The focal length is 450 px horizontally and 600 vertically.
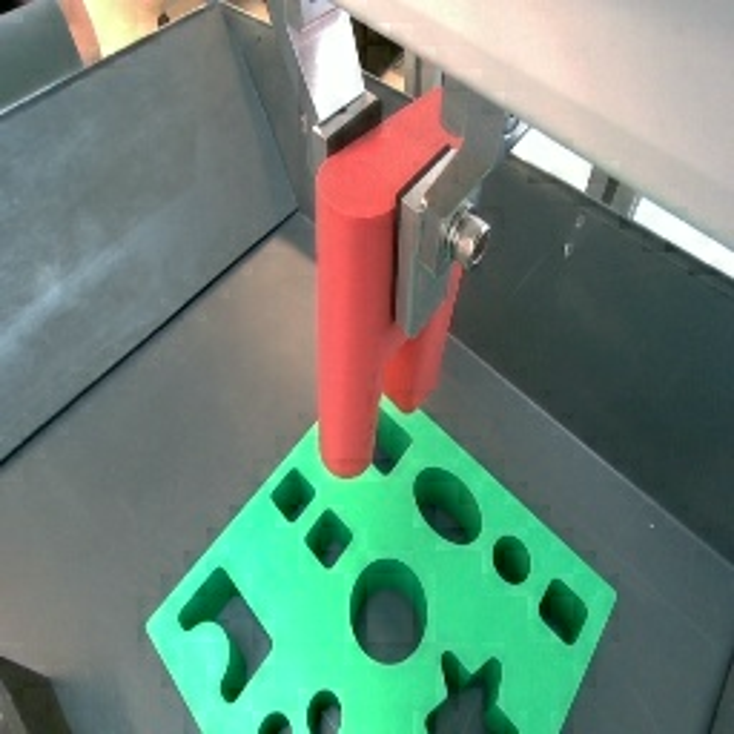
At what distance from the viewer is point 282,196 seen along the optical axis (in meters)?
0.572

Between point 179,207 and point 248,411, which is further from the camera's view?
point 179,207

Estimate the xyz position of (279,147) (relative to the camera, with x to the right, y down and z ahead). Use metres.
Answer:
(-0.100, -0.208, 0.563)

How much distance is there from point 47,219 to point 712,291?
57.6 centimetres

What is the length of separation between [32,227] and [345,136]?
17.62 inches

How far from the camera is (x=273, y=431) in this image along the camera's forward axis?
42.8 cm

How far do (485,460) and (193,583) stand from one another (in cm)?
25.5

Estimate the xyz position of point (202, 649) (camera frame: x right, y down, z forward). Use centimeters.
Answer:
(-10.4, 14.1, 29.6)

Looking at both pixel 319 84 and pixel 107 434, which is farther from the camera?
pixel 107 434

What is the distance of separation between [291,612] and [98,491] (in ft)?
0.721

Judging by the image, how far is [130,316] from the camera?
480mm

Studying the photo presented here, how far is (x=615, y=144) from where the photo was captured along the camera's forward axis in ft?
0.219

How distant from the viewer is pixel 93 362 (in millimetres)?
462

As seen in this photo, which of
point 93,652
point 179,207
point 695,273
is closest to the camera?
point 695,273

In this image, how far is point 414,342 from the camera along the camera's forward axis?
6.44 inches

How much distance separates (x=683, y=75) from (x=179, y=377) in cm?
46.8

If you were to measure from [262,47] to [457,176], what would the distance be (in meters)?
0.484

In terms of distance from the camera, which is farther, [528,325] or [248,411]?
[248,411]

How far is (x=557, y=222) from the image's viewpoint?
1.198ft

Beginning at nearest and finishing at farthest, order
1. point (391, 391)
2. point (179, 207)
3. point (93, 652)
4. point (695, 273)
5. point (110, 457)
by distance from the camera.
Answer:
point (391, 391) < point (695, 273) < point (93, 652) < point (110, 457) < point (179, 207)

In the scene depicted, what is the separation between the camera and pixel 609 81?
0.063m

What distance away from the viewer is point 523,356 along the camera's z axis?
427mm

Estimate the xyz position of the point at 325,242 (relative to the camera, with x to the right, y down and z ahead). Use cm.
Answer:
(-0.9, -2.4, 11.7)
